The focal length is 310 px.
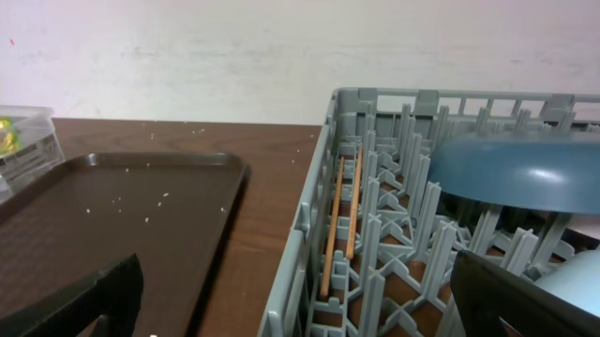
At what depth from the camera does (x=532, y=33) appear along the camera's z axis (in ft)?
1.587

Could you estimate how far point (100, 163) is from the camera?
1.635ft

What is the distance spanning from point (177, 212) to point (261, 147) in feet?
0.668

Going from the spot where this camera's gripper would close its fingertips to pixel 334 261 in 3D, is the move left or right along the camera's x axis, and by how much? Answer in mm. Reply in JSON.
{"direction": "right", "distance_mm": 37}

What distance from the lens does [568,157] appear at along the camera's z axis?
0.230m

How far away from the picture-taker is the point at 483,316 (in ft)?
0.274

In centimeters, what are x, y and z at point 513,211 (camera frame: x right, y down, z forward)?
(22.7, 4.6, 31.7)

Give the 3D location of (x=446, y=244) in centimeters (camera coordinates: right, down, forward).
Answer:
(11.4, 5.9, 23.0)

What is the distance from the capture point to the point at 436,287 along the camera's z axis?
0.830 ft

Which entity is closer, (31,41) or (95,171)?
(95,171)

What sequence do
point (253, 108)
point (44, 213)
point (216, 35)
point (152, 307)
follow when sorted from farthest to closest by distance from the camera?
1. point (253, 108)
2. point (216, 35)
3. point (44, 213)
4. point (152, 307)

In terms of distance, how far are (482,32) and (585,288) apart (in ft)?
1.511

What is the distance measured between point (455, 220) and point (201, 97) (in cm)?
51.5

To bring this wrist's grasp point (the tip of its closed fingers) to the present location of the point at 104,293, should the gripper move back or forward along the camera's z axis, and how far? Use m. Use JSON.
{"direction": "back", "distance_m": 0.020}

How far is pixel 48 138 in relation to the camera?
454 millimetres

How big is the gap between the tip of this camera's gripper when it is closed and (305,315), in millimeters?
169

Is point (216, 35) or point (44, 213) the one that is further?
point (216, 35)

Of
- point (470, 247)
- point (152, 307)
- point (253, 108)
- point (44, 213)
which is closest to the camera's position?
point (152, 307)

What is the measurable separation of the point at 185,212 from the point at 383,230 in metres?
0.245

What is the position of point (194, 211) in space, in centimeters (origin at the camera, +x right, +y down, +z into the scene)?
(-13.2, 5.6, 39.0)

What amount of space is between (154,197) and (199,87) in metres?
0.284

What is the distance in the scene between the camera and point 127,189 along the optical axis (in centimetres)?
43.5

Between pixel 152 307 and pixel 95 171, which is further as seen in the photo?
pixel 95 171

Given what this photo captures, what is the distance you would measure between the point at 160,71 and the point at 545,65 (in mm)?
698

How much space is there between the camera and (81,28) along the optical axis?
59.2 cm

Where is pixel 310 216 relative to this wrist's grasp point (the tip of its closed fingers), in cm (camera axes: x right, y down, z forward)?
(1.1, 0.6, 15.4)

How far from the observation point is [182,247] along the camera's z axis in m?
0.335
